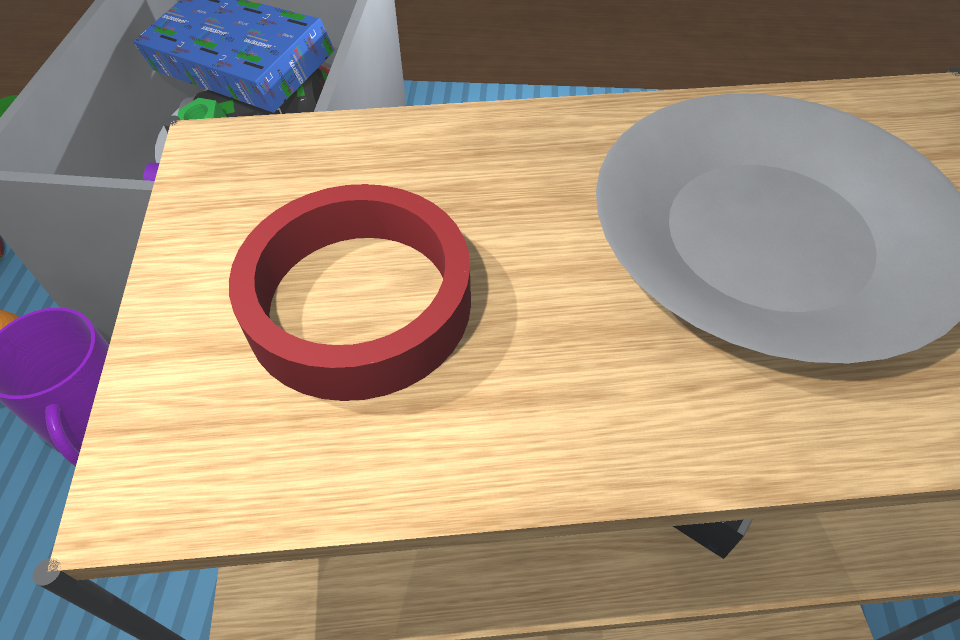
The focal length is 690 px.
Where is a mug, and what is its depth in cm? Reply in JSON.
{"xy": [45, 363], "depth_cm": 62.2}
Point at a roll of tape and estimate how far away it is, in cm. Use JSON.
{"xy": [329, 227], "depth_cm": 30.9}
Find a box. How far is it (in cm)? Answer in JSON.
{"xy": [237, 48], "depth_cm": 63.4}
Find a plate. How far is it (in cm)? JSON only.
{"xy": [785, 227], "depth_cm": 31.5}
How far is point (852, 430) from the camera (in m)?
0.26
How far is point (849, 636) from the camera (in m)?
0.52
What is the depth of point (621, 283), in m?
0.30
